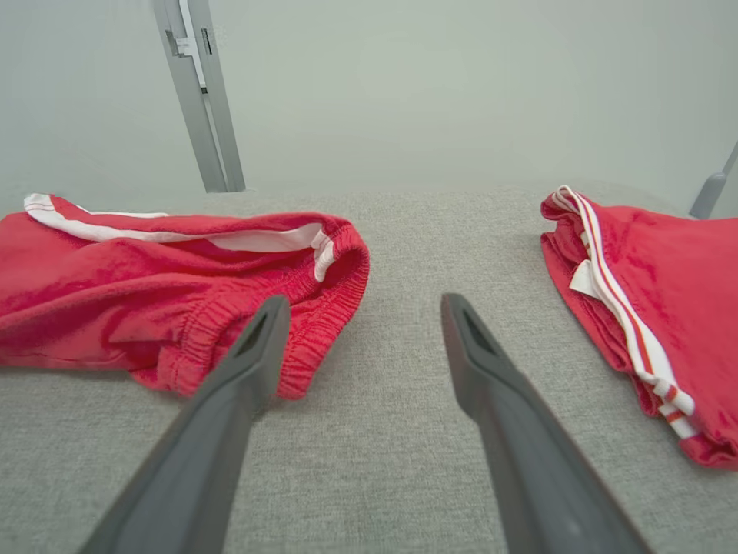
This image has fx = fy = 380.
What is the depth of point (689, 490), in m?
0.15
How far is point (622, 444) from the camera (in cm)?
17.0
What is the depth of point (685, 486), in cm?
15.5
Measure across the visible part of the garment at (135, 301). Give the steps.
True span ≈ 9.6 cm
Edge pixels: (130, 375), (141, 213)
Apparent span = √((141 − 130)² + (375 − 213)²) = 162 px
